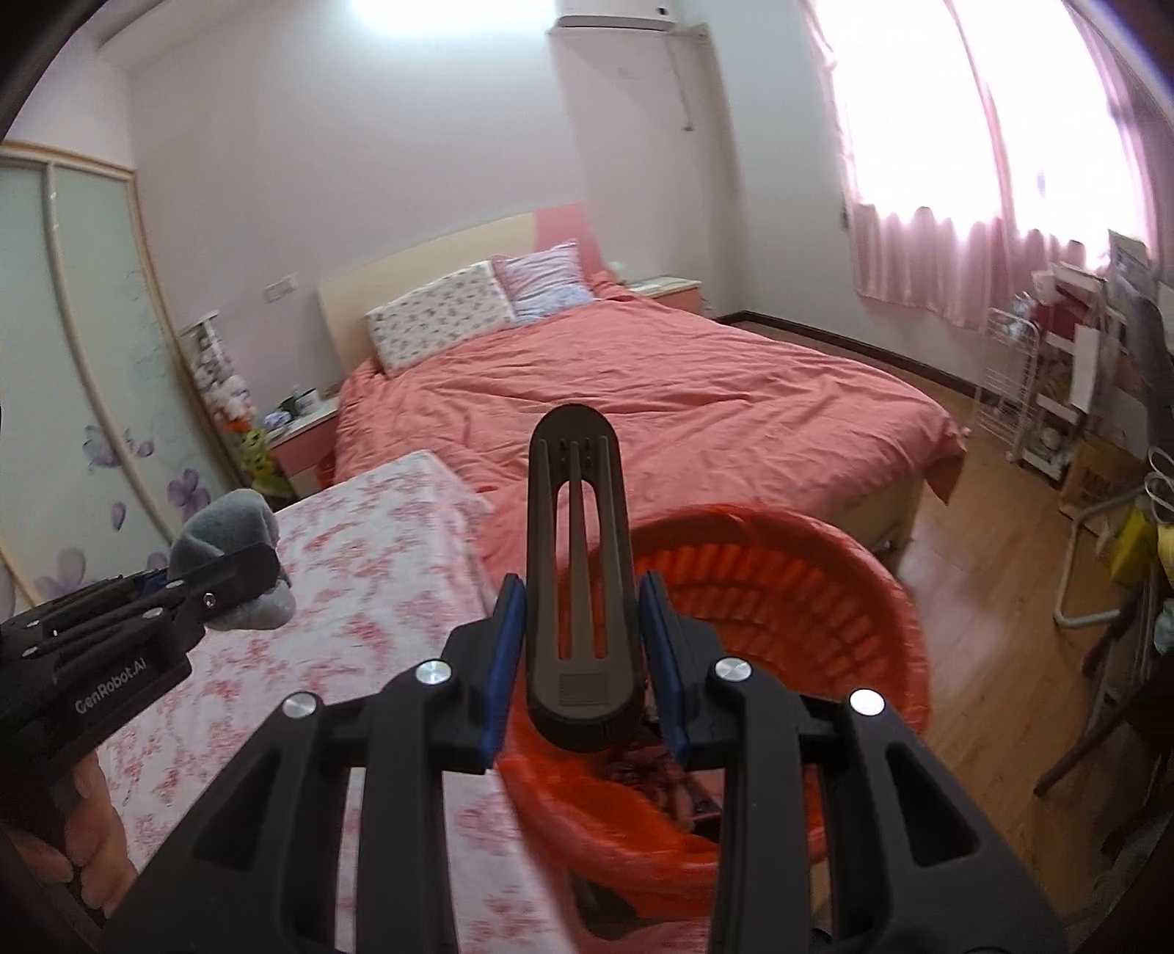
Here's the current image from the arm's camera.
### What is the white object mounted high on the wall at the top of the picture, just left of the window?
It is an air conditioner.

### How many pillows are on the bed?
There are two pillows on the bed.

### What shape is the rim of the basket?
The rim of the basket is round.

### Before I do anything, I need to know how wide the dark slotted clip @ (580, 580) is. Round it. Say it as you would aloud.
three centimetres

